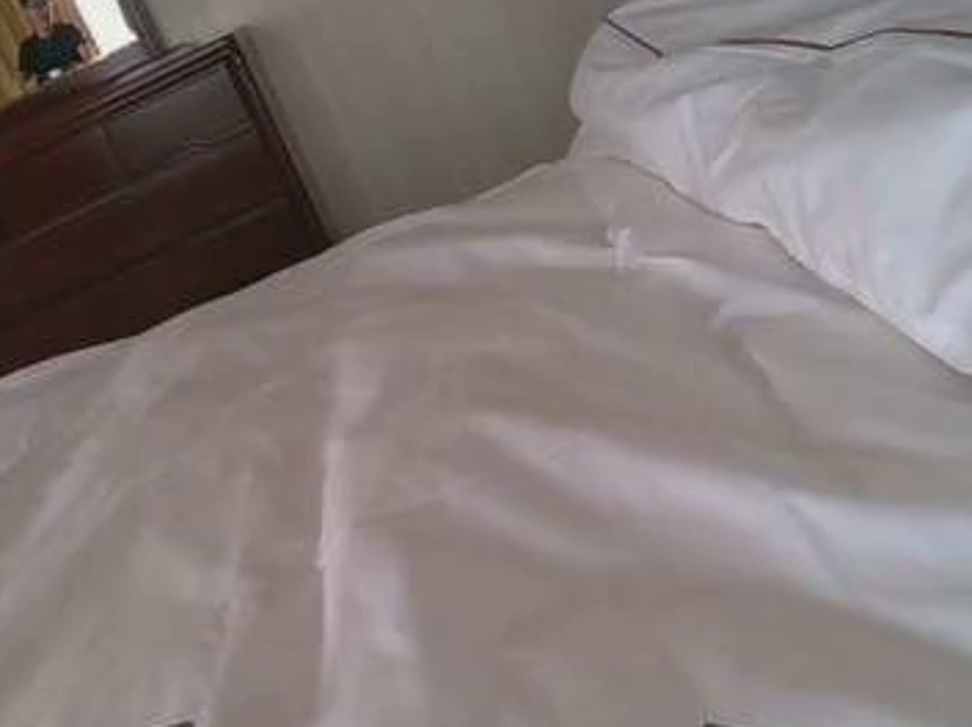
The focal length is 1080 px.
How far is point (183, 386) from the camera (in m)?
1.078
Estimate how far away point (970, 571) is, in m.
0.430
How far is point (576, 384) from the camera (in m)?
0.711
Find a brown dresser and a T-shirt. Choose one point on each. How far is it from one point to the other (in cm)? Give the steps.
Brown dresser: pixel (130, 194), depth ≈ 275.0 cm
T-shirt: pixel (45, 56), depth ≈ 301.1 cm
Offset in the image plane ≈ 55.7 cm
Depth offset = 301.1 - 275.0 = 26.1 cm
Distance = sqrt(offset in the image plane^2 + depth offset^2) = sqrt(55.7^2 + 26.1^2) = 61.5 cm
